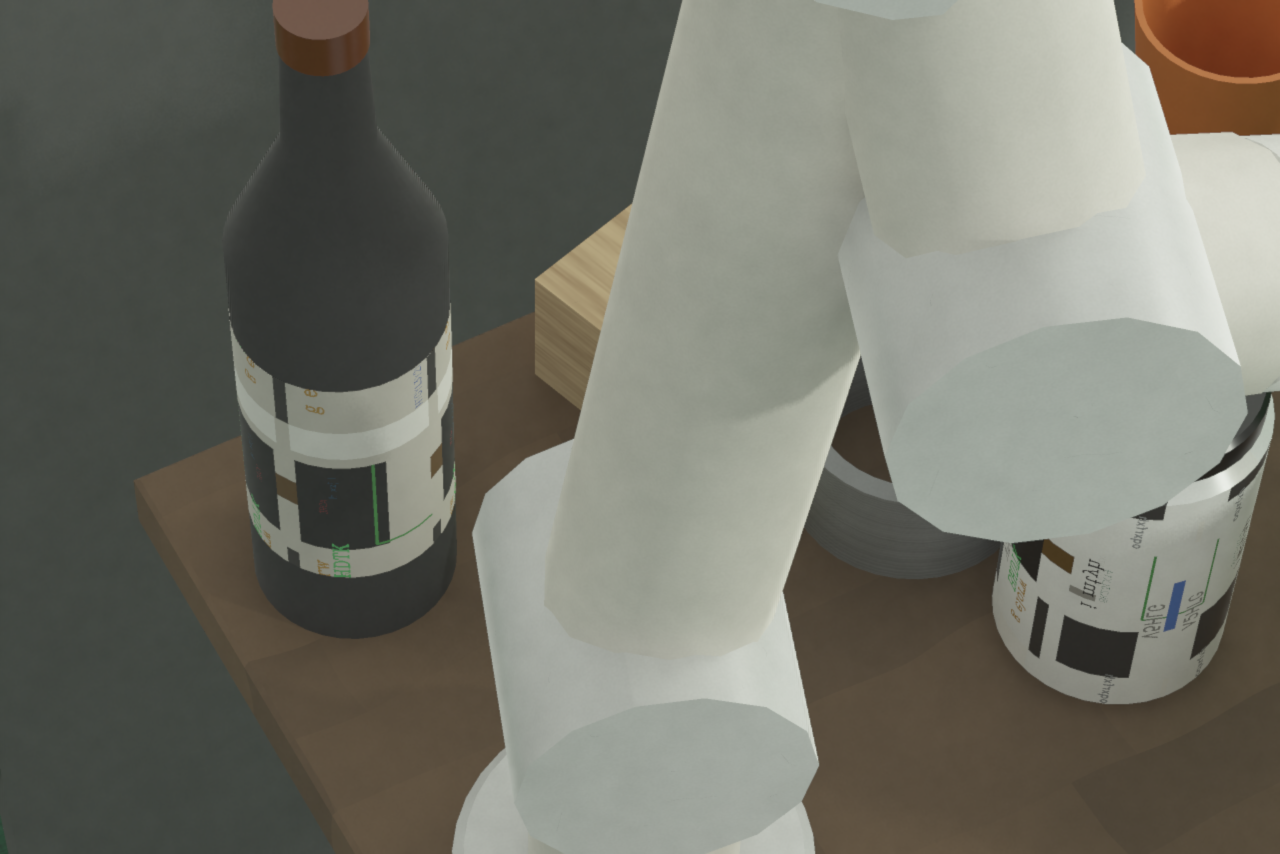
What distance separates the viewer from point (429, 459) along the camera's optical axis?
139.2 centimetres

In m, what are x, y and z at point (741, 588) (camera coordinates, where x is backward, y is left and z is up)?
(-1.181, -0.030, -0.048)

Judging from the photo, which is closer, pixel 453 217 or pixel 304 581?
pixel 304 581

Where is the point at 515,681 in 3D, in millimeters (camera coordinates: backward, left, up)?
(-1230, 39, -79)

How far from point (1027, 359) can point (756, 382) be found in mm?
121

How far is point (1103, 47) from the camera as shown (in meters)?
0.991

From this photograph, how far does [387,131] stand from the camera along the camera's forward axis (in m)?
1.841

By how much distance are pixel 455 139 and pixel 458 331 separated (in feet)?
0.481

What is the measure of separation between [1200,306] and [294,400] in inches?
16.75

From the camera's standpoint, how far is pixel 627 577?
3.868 ft

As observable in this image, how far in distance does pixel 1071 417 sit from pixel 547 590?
25.4cm

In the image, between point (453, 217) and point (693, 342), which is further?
point (453, 217)

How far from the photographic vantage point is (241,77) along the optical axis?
5.774ft

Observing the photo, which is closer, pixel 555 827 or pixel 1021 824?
pixel 555 827

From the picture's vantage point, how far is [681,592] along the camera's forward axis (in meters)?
1.177

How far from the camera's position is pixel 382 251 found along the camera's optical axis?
1300 millimetres

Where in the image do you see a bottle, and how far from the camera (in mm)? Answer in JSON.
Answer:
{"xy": [342, 347], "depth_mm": 1317}

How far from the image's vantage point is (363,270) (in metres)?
1.299
